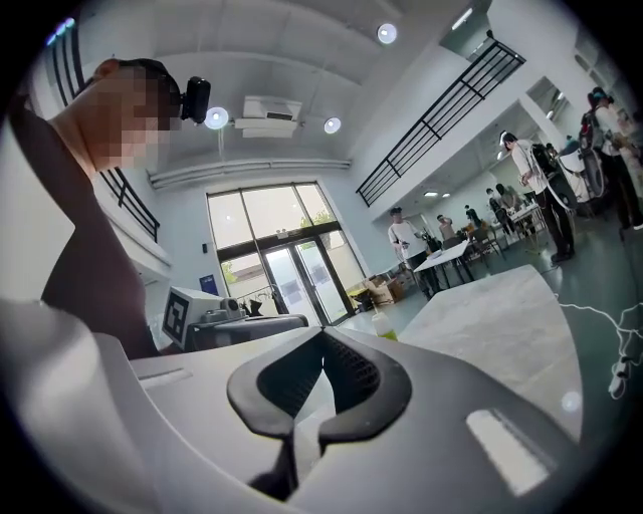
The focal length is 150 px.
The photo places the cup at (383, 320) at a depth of forty-two centimetres.
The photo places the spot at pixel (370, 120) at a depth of three hundred seventy-four centimetres.
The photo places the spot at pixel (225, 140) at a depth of two hundred ninety-eight centimetres.
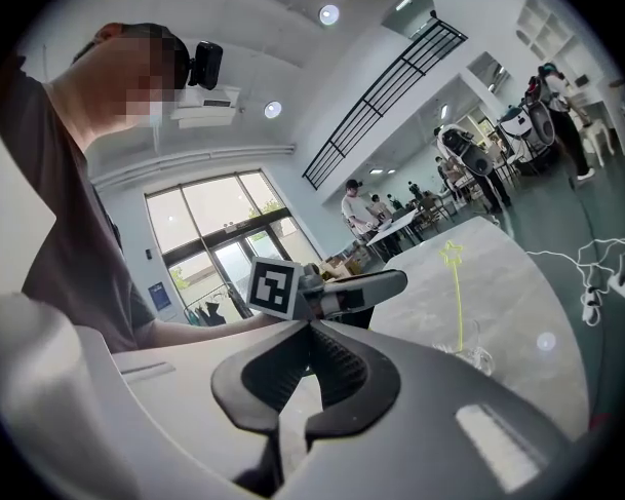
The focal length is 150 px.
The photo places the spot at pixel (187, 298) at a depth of two hundred thirty-nine centimetres.
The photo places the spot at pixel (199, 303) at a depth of two hundred thirty-one centimetres.
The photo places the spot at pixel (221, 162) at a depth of three hundred fifty-one centimetres.
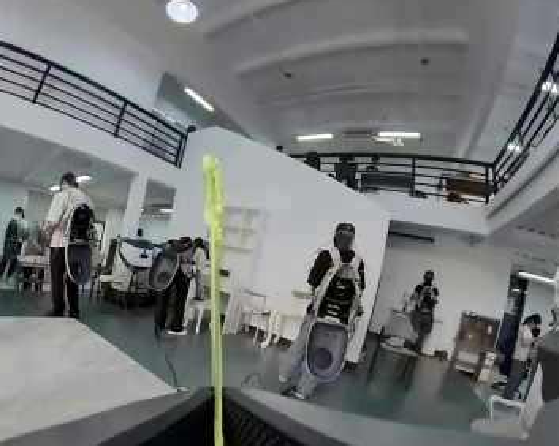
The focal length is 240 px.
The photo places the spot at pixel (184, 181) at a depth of four hundred forty-one centimetres.
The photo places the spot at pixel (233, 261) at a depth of three hundred fifty-eight centimetres.
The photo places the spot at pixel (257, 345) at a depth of two hundred eighty-three centimetres.
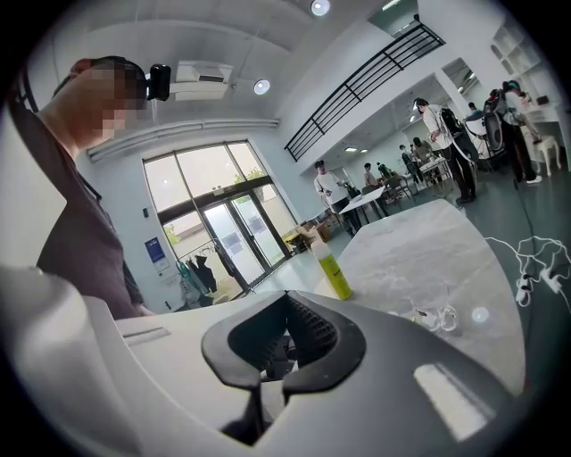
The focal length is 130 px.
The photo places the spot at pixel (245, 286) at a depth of two hundred seventy-eight centimetres.
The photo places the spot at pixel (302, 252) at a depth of three hundred eighty-eight centimetres.
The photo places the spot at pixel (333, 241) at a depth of three hundred thirty-three centimetres.
